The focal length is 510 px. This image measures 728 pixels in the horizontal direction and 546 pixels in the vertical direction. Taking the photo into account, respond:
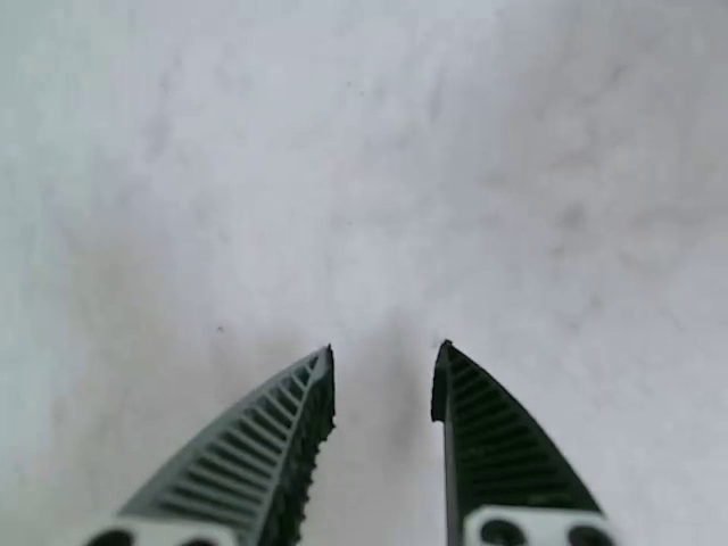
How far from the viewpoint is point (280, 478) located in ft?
0.287

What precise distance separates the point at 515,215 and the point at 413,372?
0.160 feet

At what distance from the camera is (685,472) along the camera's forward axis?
0.118m

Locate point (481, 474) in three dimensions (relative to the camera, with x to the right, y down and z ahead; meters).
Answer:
(0.020, 0.034, 0.088)

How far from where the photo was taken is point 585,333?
0.415 ft

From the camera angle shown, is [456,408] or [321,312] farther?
[321,312]

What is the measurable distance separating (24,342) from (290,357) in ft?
0.287

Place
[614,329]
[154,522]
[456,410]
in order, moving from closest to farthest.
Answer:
1. [154,522]
2. [456,410]
3. [614,329]

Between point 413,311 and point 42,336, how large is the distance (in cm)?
11.5

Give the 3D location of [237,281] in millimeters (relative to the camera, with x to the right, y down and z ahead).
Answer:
(-37, 2, 148)

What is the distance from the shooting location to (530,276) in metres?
0.131

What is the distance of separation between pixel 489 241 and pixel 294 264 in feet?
0.177

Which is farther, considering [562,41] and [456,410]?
[562,41]

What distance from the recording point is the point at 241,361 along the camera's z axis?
0.473 ft

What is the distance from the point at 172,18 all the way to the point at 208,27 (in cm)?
1.4

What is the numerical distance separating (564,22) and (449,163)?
0.048 meters

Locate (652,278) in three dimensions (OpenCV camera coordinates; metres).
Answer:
(0.070, 0.001, 0.125)

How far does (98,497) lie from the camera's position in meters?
0.148

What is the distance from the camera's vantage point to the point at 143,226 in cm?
15.7

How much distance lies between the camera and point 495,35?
0.141 metres

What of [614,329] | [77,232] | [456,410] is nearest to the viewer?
[456,410]

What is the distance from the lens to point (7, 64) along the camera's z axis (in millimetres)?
177

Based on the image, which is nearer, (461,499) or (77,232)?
(461,499)
